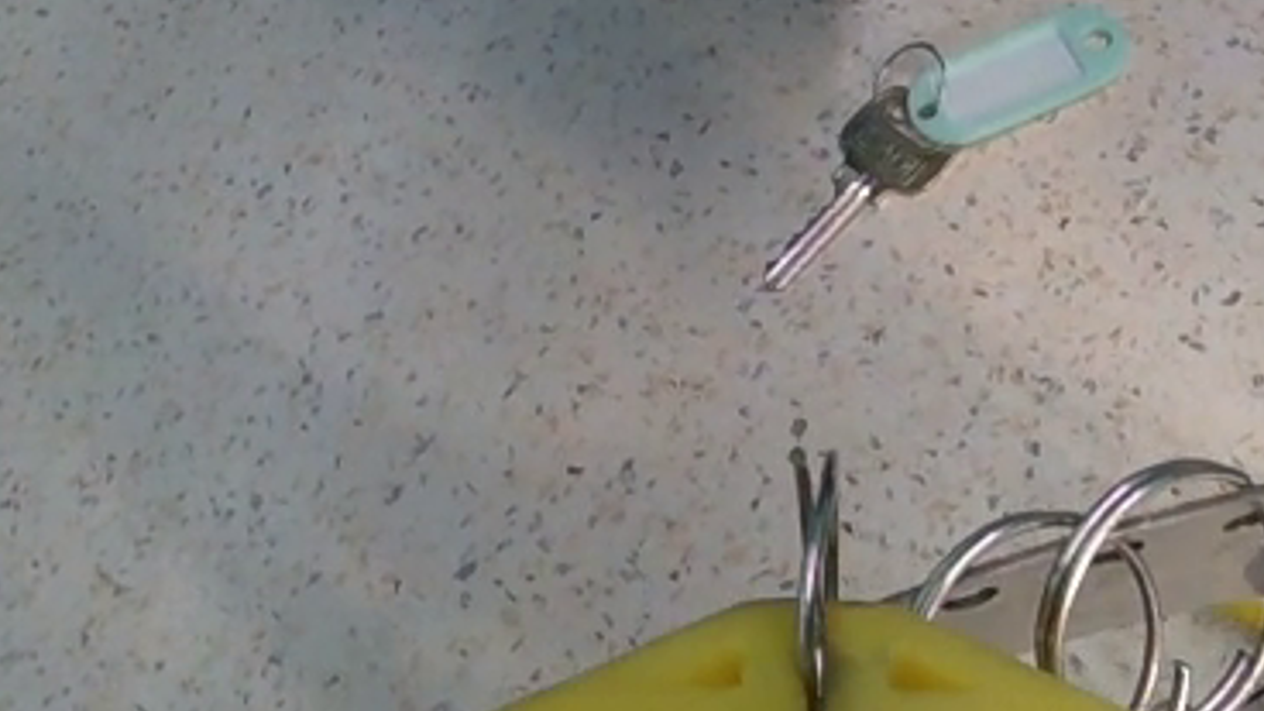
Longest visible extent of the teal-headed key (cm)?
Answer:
About 4.9 cm
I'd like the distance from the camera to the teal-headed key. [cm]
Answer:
About 28.9 cm
